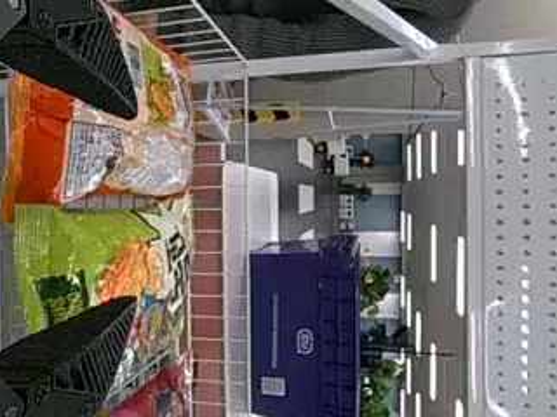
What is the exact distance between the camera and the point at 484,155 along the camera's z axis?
15.25 inches

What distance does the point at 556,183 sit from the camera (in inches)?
14.69

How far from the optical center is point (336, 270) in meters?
1.042

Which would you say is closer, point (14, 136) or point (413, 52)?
point (14, 136)

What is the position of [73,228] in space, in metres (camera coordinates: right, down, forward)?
(-0.134, 0.013, 0.248)

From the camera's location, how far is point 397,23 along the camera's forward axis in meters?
0.334

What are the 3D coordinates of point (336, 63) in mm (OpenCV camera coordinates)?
(66, -164, 422)

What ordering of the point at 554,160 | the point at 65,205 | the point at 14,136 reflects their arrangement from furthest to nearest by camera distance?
the point at 554,160 → the point at 65,205 → the point at 14,136

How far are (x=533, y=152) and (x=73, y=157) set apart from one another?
0.416 metres

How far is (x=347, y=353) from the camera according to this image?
40.80 inches

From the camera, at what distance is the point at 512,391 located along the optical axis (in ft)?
1.255

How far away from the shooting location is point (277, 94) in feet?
7.000

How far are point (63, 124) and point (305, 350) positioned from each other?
38.21 inches

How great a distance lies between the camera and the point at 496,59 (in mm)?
387

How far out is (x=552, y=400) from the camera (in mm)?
374

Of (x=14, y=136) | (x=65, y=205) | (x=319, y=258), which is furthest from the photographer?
(x=319, y=258)

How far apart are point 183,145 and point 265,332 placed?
2.774 ft

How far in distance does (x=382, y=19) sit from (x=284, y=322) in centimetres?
91.2

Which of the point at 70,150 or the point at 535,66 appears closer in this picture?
the point at 70,150

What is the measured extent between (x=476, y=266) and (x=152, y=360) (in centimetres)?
33.6

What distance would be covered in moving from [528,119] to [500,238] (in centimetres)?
12.7

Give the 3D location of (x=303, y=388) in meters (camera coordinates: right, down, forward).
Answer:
(0.072, 0.514, 1.072)

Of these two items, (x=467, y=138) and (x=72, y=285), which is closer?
(x=72, y=285)
